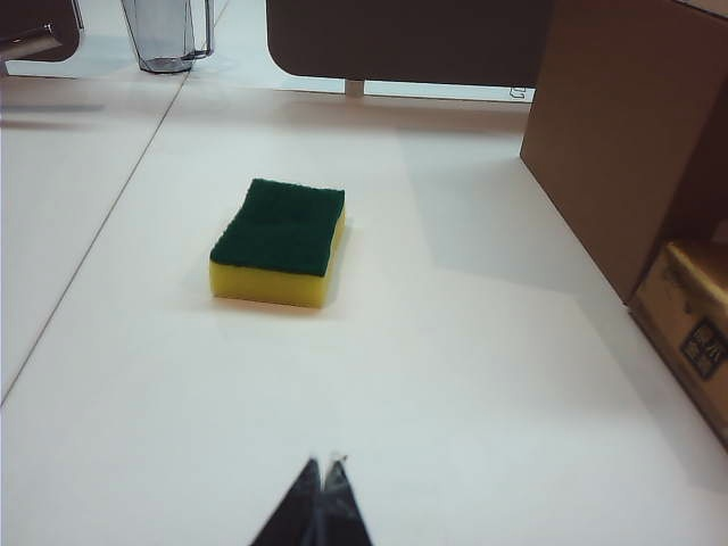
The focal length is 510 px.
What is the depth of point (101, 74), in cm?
62.5
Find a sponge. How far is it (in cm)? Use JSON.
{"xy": [271, 256], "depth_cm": 31.3}
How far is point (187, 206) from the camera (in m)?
0.40
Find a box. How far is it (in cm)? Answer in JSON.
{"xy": [626, 142], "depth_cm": 34.6}
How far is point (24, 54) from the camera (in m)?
0.48
